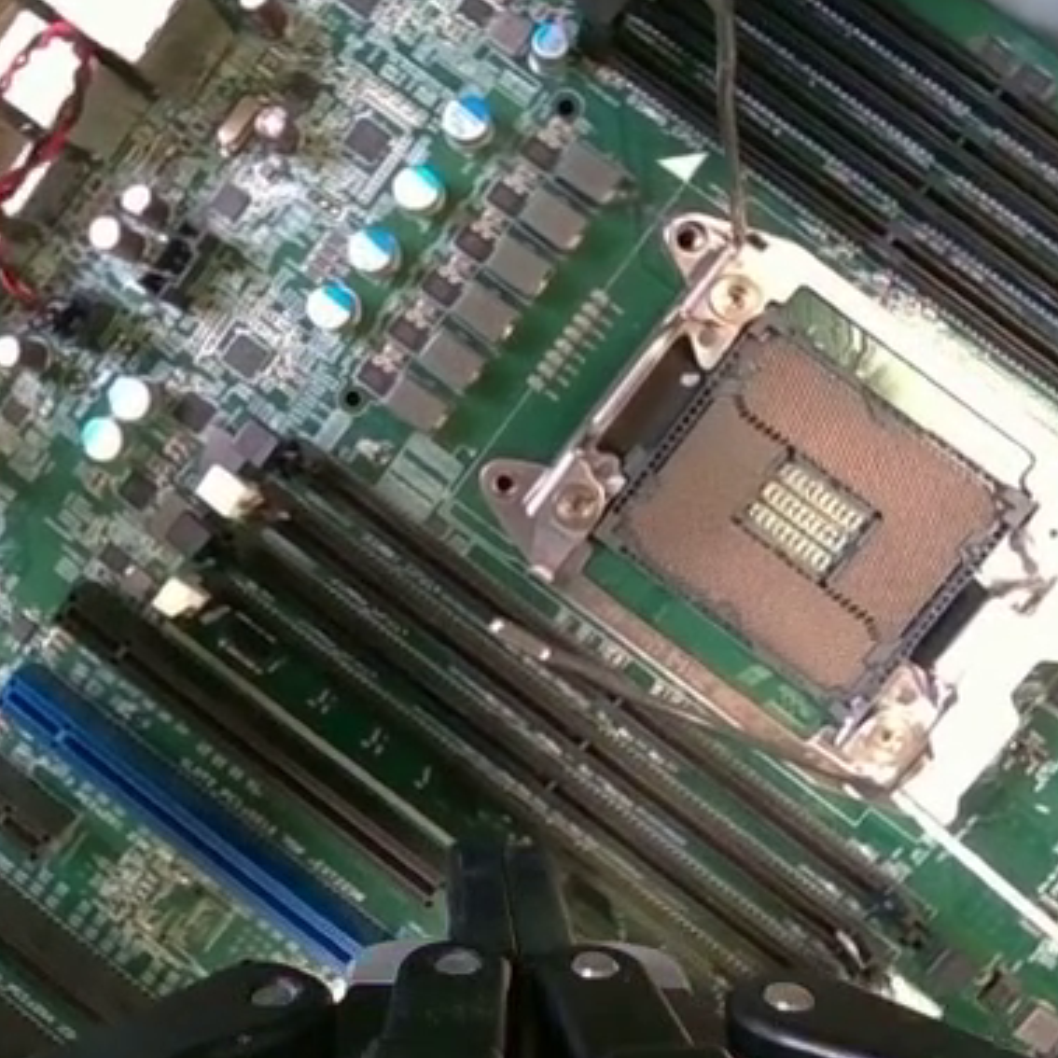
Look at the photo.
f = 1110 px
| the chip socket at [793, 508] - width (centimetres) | 5.9 |
